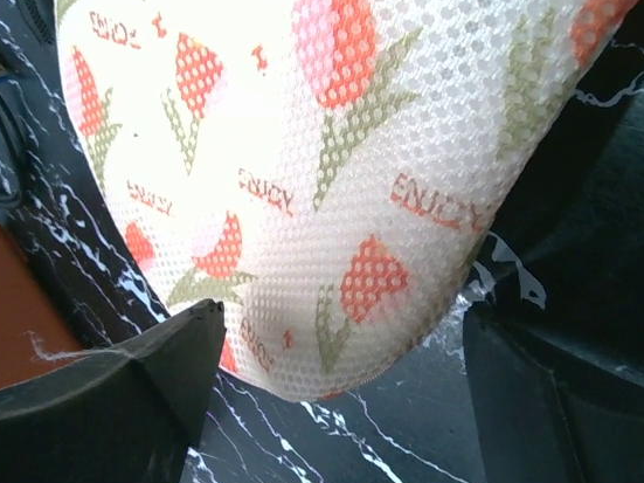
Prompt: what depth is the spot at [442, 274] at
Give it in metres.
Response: Roughly 0.102 metres.

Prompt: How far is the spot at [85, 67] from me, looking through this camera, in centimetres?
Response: Looks like 16.9 centimetres.

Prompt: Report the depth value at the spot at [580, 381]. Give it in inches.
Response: Looks like 3.2 inches.

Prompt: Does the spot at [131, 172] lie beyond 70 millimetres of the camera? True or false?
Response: true

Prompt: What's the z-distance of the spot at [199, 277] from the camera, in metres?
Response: About 0.172 metres.

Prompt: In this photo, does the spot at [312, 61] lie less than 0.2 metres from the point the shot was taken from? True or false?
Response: true

